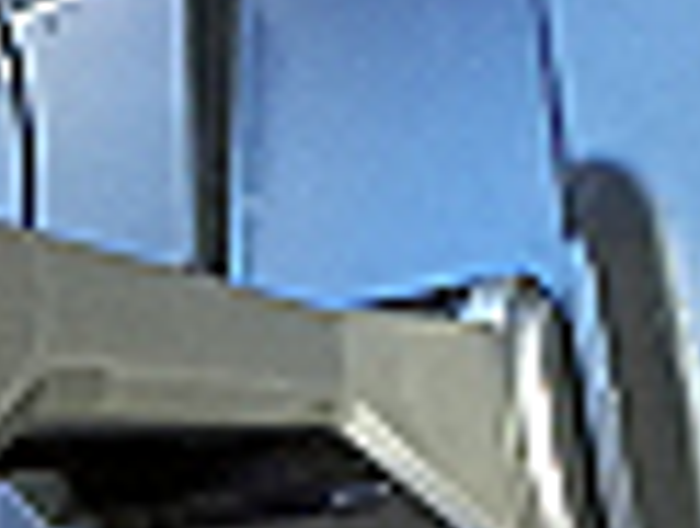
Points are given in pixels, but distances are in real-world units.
### The spot at pixel column 533, row 40 to the spot at pixel column 97, row 292, how far?
14.9 in.

### In this picture, how far from the camera is the spot at pixel column 97, row 292?
7.4 in.

### Give me the range from the camera to the spot at pixel column 636, row 246.
16.7 in.

### Which lies at the greater depth: the spot at pixel column 246, row 407 or the spot at pixel column 292, row 28?
The spot at pixel column 292, row 28.

### Depth reading at the spot at pixel column 361, row 487?
11.5 in.

### If you measured straight from the spot at pixel column 246, row 407 to the spot at pixel column 636, row 246 with a ruler, what would you get?
9.6 in.

### Does the spot at pixel column 51, row 51 appear deeper in the image than the spot at pixel column 533, row 40? Write 1 for yes and 0 for no.
1

